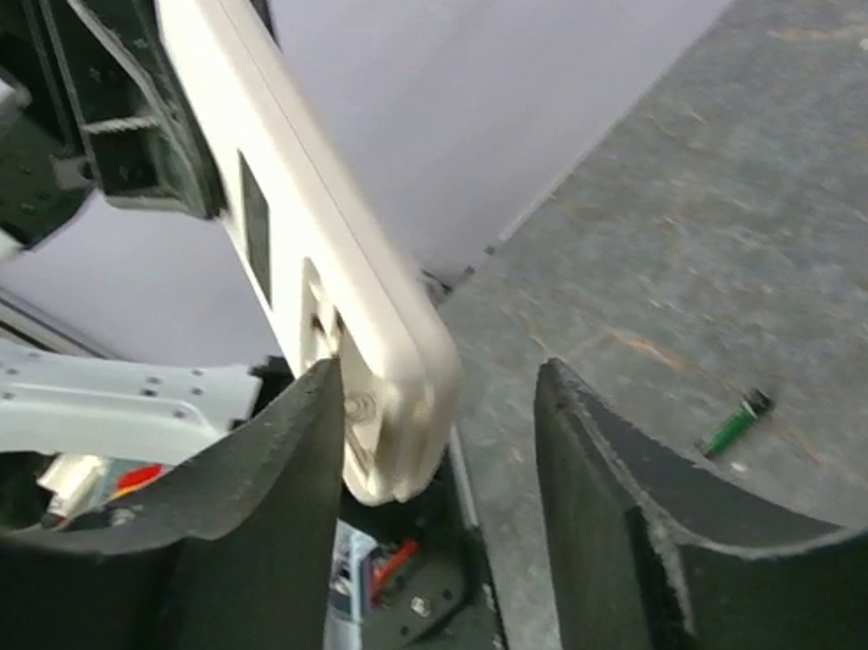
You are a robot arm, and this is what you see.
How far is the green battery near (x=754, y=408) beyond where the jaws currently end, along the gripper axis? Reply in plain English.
Projected onto the approach axis, the distance from the fingertips to the green battery near (x=754, y=408) comes to 10.9 cm.
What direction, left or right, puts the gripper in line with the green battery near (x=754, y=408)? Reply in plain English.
The green battery near (x=754, y=408) is positioned to the gripper's right.
